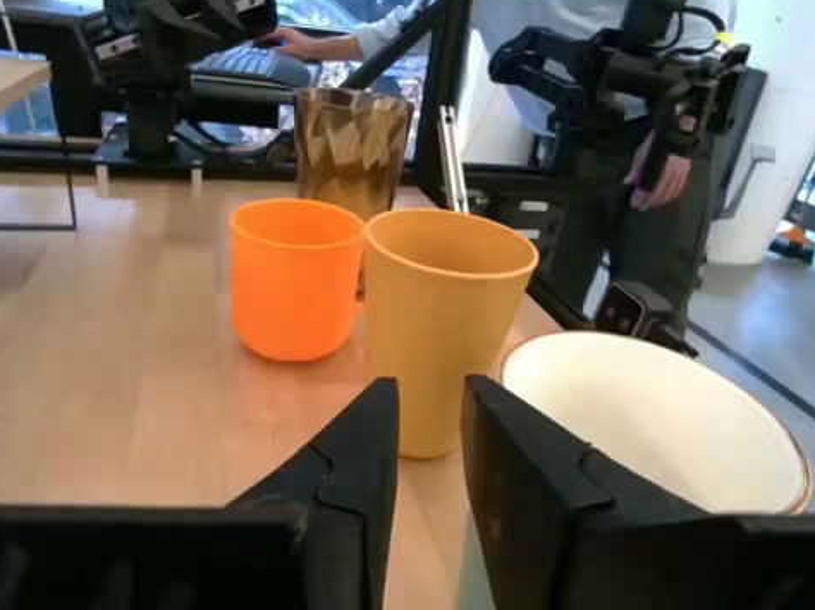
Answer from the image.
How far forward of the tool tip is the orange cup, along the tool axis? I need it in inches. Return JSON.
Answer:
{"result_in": 9.0}
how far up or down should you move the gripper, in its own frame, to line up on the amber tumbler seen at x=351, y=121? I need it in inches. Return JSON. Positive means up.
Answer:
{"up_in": 1.7}
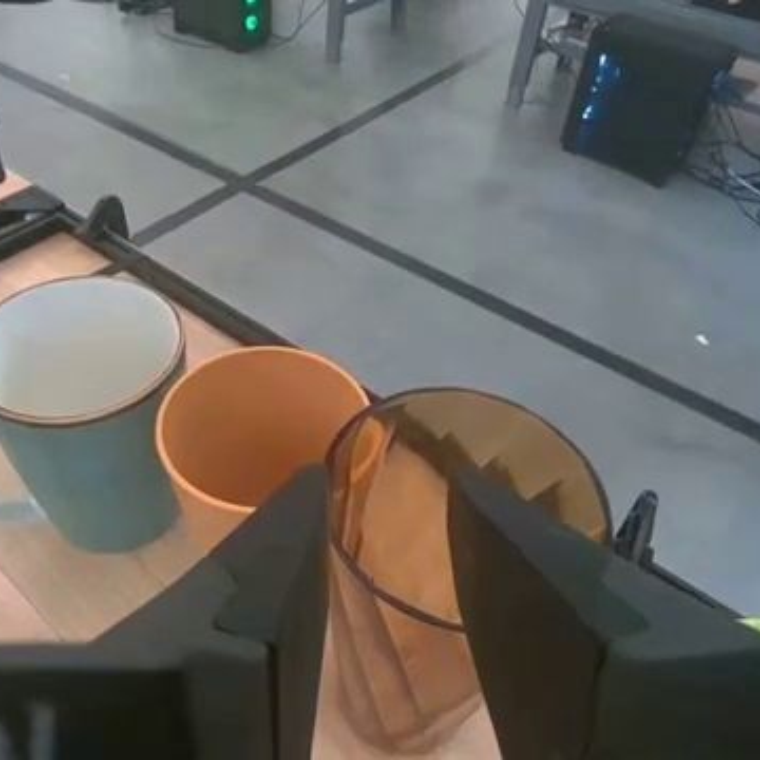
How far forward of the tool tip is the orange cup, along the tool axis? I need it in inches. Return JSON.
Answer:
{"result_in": 7.2}
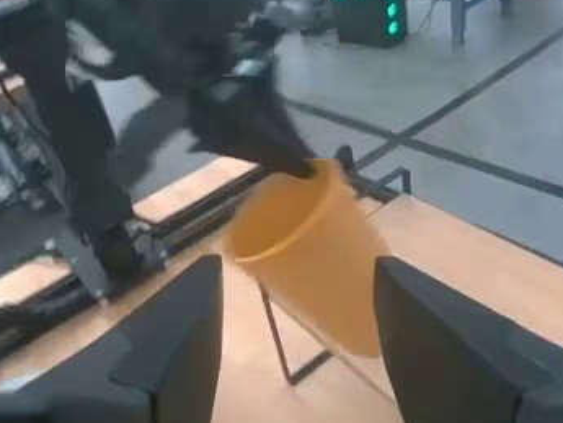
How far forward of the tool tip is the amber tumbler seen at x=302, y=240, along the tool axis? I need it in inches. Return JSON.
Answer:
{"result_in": 7.0}
